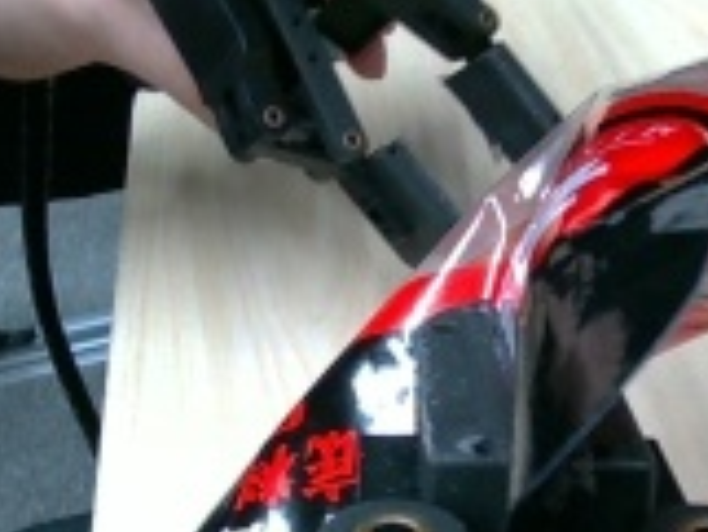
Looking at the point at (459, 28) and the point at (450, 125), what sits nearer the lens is the point at (459, 28).
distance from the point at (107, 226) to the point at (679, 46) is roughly 121.7 cm
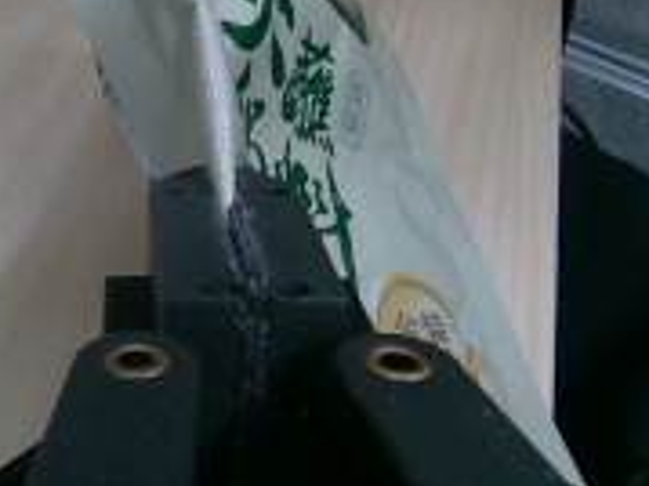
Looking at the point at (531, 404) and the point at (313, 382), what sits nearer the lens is the point at (313, 382).
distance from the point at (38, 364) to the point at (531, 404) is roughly 11.6 cm
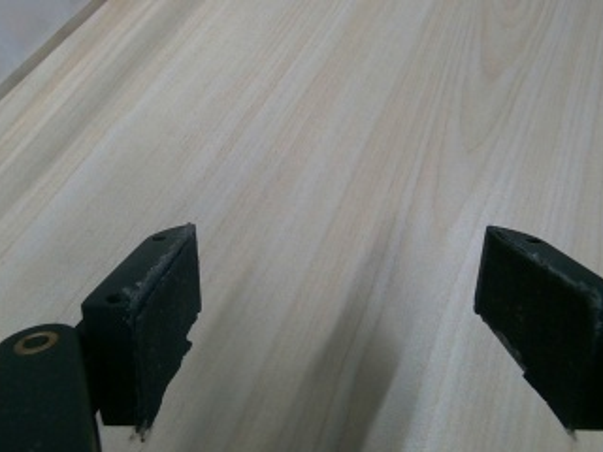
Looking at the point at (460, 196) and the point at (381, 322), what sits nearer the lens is the point at (381, 322).
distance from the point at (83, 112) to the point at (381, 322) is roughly 12.5 cm
